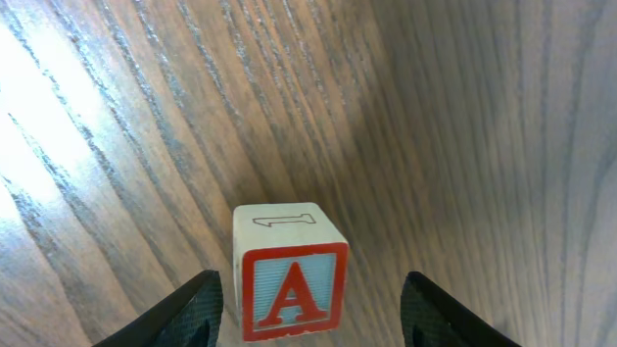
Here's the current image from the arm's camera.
Question: Which one is more in the foreground, pixel (483, 164) or pixel (97, 334)?
Answer: Pixel (97, 334) is closest.

Question: Which one is more in the foreground, pixel (106, 244) or pixel (538, 47)?
Answer: Pixel (106, 244) is closest.

Question: Which one is more in the foreground, pixel (233, 80) or pixel (373, 157)?
Answer: Pixel (233, 80) is closest.

Question: What's the camera depth reading for pixel (92, 203), in inches?
Answer: Roughly 3.8 inches from the viewpoint.

Question: How far does pixel (538, 47) sit from pixel (233, 80), in inches?
Answer: Around 4.7 inches, point to point.

Question: What's the as-the-crow-flies distance from pixel (92, 203) to pixel (483, 164), in inches?
Answer: ~5.7 inches

